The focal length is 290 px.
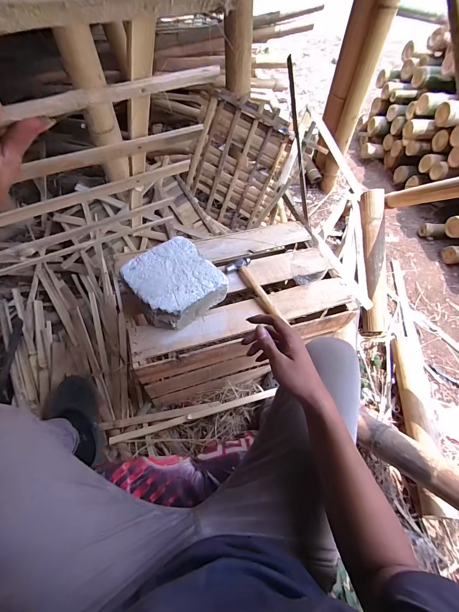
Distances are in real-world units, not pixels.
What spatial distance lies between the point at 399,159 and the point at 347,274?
1058 millimetres

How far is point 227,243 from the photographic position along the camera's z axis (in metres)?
0.879

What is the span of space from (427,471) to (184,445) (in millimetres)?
620

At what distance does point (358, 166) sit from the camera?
1.661m

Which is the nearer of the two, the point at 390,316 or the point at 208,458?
the point at 208,458

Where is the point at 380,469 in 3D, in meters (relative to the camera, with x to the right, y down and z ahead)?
(0.450, 0.490, 0.865)

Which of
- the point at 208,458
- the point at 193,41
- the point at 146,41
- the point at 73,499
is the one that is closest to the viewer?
the point at 146,41

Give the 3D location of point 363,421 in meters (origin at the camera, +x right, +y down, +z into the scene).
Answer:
(0.393, 0.339, 0.849)

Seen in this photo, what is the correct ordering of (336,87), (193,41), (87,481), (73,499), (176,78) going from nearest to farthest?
(176,78) < (73,499) < (87,481) < (336,87) < (193,41)

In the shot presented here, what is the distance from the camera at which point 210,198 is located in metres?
1.359

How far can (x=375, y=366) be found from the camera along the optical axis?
1.046m

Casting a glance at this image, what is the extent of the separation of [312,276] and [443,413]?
0.647 m

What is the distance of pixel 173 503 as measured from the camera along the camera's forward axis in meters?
0.578

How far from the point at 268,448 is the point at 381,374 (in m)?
0.708

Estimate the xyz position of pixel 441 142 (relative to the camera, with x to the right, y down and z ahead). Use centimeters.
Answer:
(97.1, -75.0, 132.9)

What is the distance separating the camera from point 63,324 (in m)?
1.047

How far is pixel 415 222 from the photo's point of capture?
1478mm

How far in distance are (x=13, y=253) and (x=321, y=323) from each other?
678 millimetres

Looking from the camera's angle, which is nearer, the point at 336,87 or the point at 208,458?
the point at 208,458

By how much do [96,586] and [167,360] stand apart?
0.389m

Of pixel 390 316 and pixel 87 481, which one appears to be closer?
pixel 87 481

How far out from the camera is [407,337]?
1.093 meters

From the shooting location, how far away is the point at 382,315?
1.058 m
